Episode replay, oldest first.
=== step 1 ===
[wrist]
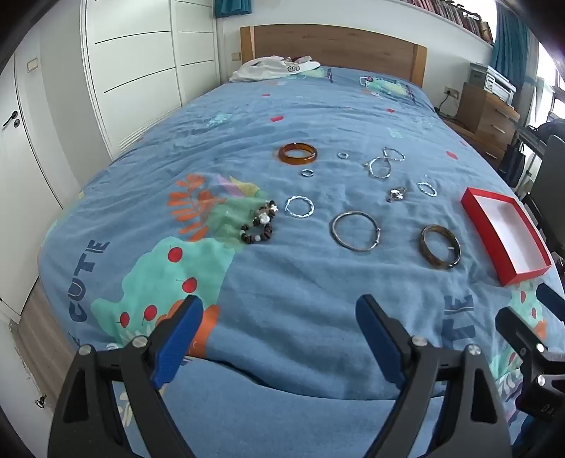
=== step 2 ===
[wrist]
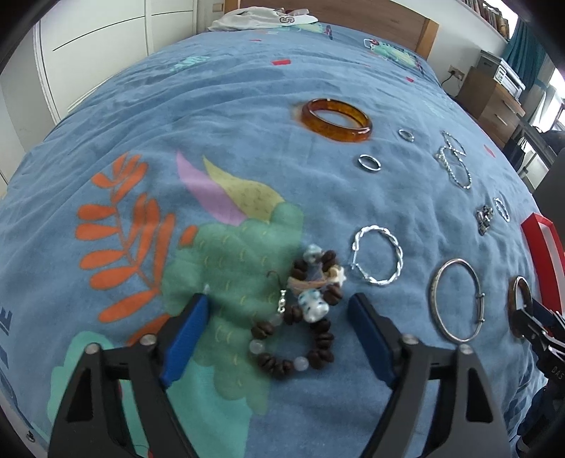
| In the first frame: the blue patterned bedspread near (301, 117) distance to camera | 55 centimeters |
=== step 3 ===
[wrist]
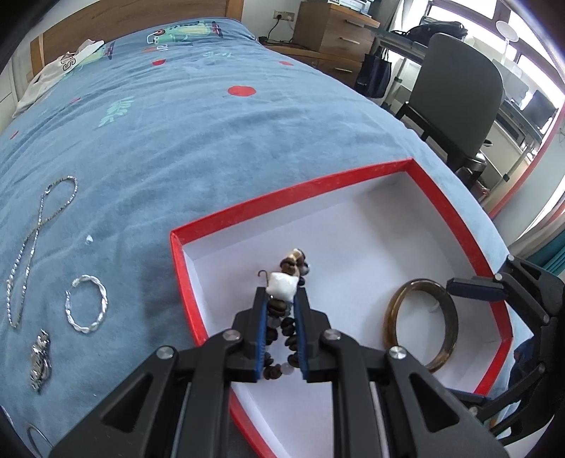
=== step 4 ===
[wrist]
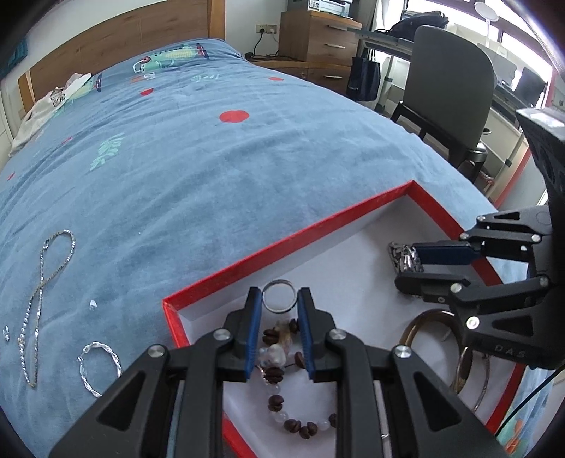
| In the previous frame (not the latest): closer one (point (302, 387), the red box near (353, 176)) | point (302, 387) |
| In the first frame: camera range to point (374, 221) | 29 centimeters |
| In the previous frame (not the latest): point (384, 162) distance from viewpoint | 21 centimeters |
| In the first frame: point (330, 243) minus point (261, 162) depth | -11 centimeters |
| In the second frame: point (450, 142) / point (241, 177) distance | 32 centimeters |
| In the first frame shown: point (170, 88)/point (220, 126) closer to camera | point (220, 126) |
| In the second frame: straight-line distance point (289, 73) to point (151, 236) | 29 centimeters |
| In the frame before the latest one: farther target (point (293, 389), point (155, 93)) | point (155, 93) |
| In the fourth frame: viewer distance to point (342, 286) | 13 centimeters |
